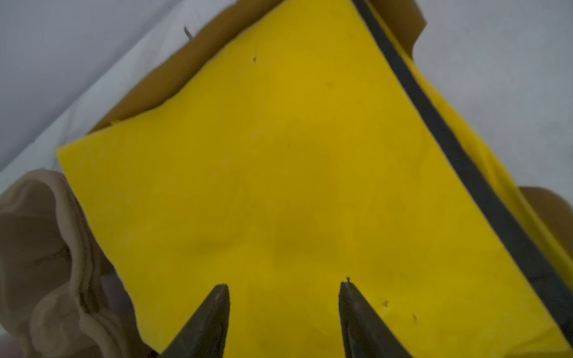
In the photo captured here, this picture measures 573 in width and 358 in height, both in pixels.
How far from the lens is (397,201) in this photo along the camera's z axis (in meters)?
0.125

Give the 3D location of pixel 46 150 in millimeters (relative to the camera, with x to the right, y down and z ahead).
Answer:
(-266, -29, 228)

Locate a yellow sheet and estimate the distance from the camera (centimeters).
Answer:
(294, 154), 13.7 centimeters

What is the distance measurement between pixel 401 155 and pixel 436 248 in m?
0.051

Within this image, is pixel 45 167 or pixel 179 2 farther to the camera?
pixel 45 167

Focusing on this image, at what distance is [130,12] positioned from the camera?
199mm

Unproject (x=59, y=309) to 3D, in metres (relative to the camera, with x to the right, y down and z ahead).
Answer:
(-0.160, 0.086, 0.148)

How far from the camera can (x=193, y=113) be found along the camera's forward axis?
0.484 feet

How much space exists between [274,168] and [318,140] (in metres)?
0.033

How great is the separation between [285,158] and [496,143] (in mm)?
131

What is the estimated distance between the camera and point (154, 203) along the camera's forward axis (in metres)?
0.143

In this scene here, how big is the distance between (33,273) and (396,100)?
1.010 feet

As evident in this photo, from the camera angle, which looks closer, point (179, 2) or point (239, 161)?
point (239, 161)

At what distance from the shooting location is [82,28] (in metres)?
0.191

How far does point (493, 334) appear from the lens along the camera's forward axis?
0.107 meters

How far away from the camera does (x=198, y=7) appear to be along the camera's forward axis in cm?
18.5

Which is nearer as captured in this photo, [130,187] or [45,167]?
[130,187]

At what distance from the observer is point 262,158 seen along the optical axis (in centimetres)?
14.1
